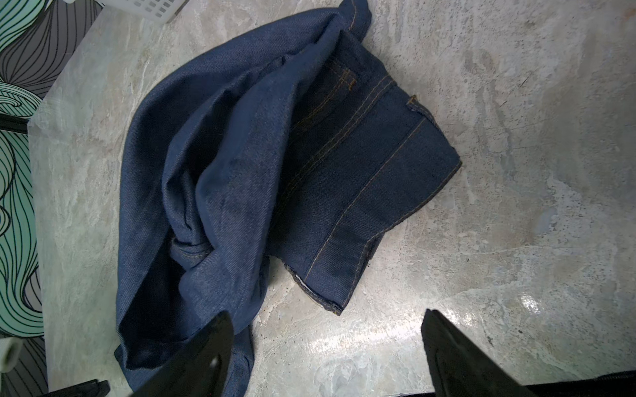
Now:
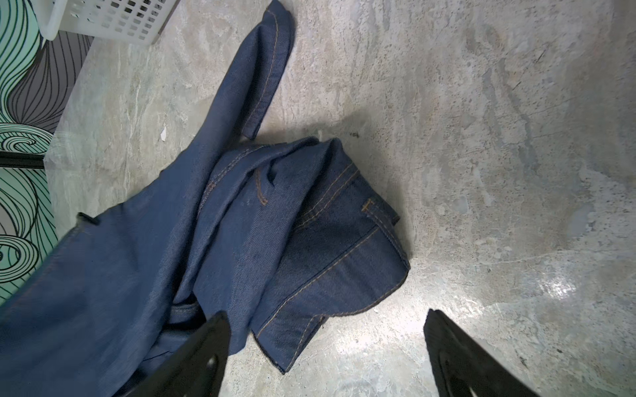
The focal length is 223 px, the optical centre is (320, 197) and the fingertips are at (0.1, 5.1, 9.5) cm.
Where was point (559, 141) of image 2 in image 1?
[534, 154]
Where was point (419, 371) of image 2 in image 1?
[399, 349]
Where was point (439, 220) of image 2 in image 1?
[429, 213]
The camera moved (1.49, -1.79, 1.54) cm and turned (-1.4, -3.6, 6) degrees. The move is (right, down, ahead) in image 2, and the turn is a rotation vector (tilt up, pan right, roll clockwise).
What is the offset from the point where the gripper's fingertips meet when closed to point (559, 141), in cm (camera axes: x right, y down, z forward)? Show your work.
Same point in image 1: (534, 154)
Lens distortion: small
Without the rotation = (534, 154) rotated by (1.4, 3.6, -6) degrees = (558, 121)
Shift in y = 121 − 141 = -20 px
Pixels from centre = 121 − 197 = -76 px
Depth = (focal length × move down − pixels from centre × move ahead) / shift = (223 × (-1.79) − (-76) × 1.54) / (-20) = (-399.17 − (-117.04)) / (-20) = -282.13 / (-20) = 14.1 cm
Right of the camera ≈ 15.2 cm
Down from the camera ≈ -3.3 cm
Offset = (right, down, depth) − fingertips = (15.2, -3.3, 14.1) − (0.1, 5.1, 9.5) = (15.1, -8.4, 4.6) cm
Between the fingers? no
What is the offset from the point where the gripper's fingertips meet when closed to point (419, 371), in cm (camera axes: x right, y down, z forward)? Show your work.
Same point in image 1: (399, 349)
Lens distortion: small
Without the rotation = (399, 349) rotated by (1.4, 3.6, -6) degrees = (429, 335)
Shift in y = 335 − 371 = -36 px
Pixels from centre = 335 − 197 = 138 px
Depth = (focal length × move down − pixels from centre × move ahead) / shift = (223 × (-1.79) − 138 × 1.54) / (-36) = (-399.17 − 212.52) / (-36) = -611.69 / (-36) = 17.0 cm
Right of the camera ≈ 7.5 cm
Down from the camera ≈ 12.4 cm
Offset = (right, down, depth) − fingertips = (7.5, 12.4, 17.0) − (0.1, 5.1, 9.5) = (7.4, 7.3, 7.5) cm
Between the fingers? no
